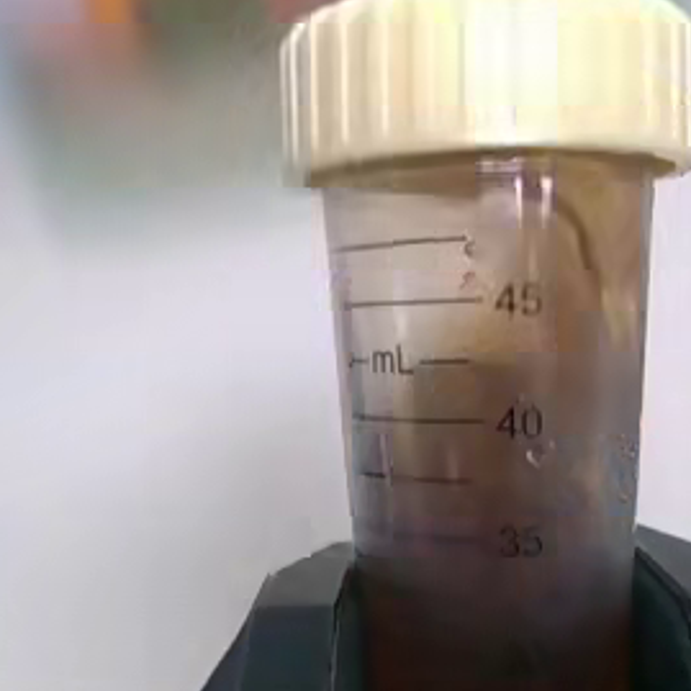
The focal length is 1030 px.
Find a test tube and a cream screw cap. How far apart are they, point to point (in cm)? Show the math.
Test tube: at (486, 127), depth: about 7.0 cm
Cream screw cap: at (522, 62), depth: about 6.9 cm
Difference in the image plane: about 0.5 cm
Depth difference = 7.0 - 6.9 = 0.1 cm
Total distance = sqrt(difference in the image plane^2 + depth difference^2) = sqrt(0.5^2 + 0.1^2) = 0.5 cm
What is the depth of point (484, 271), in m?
0.073
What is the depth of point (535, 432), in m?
0.075
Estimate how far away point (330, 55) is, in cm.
7.3
